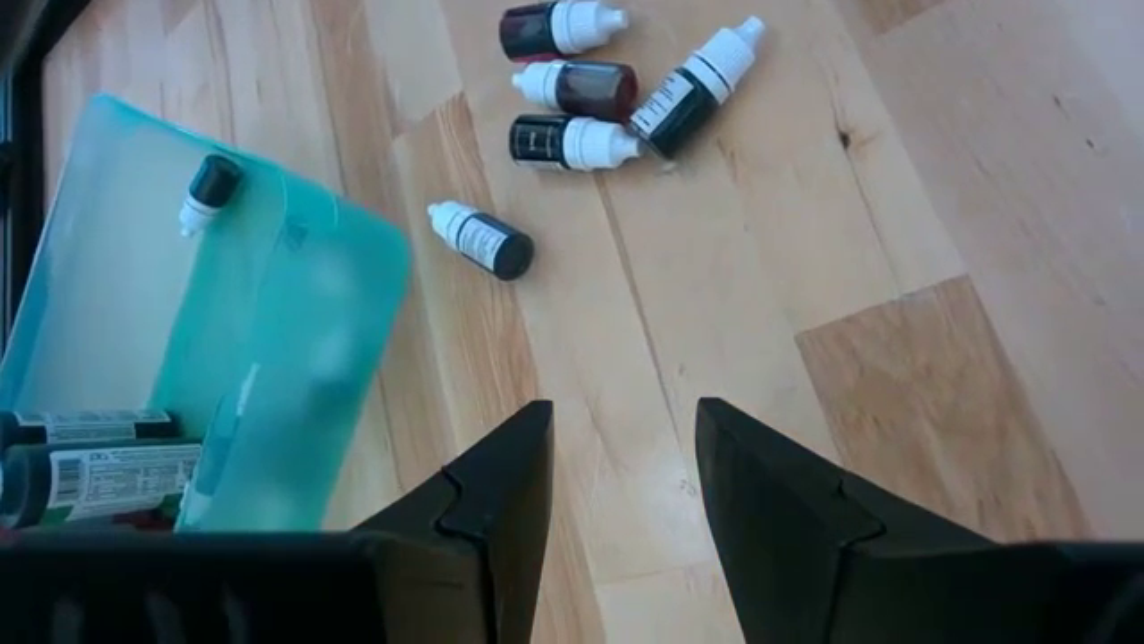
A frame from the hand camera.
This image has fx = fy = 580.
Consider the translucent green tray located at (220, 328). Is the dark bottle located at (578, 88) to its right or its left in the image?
right
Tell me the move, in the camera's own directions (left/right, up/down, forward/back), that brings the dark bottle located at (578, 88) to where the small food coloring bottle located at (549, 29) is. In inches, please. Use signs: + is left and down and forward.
[0.4, -1.0, 0.4]
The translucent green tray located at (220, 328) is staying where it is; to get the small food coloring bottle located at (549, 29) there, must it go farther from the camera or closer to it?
farther
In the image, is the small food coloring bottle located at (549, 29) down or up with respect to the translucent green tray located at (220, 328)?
up
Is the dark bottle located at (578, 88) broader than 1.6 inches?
no
